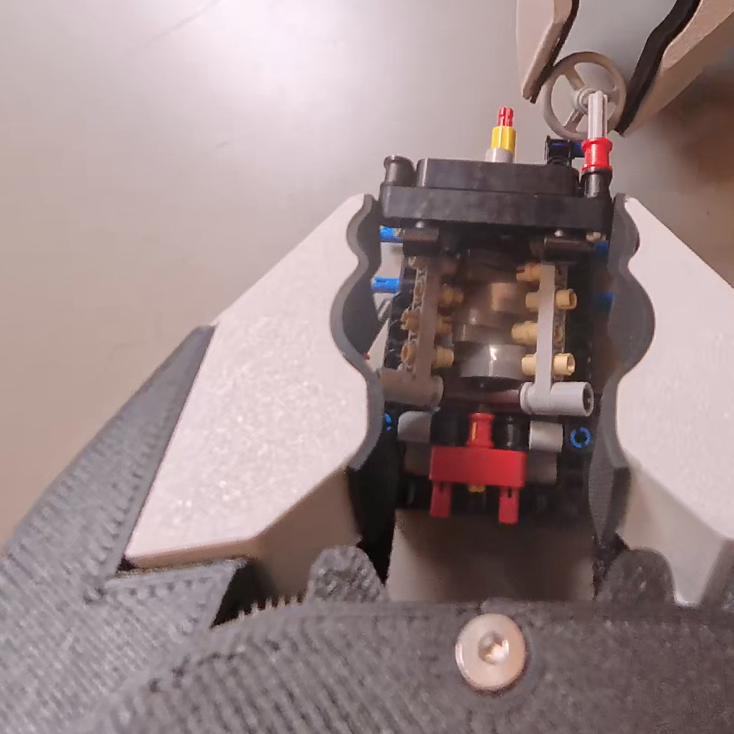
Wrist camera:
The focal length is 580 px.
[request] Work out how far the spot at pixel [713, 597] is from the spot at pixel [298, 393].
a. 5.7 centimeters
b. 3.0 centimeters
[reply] a
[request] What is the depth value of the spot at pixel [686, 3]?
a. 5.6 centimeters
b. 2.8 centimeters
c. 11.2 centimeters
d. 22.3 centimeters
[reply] c
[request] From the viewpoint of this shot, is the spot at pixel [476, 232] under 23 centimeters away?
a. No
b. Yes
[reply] b
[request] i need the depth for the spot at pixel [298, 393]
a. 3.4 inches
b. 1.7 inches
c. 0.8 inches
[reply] a
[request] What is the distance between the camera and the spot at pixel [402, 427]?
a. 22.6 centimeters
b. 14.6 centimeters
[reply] b
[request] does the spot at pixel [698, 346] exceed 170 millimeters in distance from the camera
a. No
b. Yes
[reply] a
